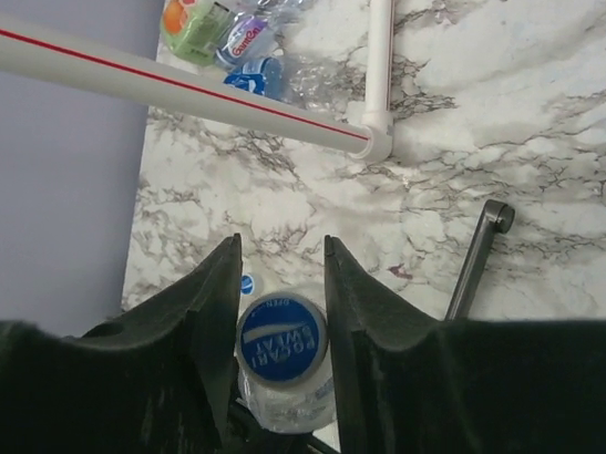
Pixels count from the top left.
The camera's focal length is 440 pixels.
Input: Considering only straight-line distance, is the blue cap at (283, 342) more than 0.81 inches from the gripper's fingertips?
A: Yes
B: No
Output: A: Yes
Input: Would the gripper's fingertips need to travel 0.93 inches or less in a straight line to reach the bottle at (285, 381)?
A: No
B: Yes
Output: A: No
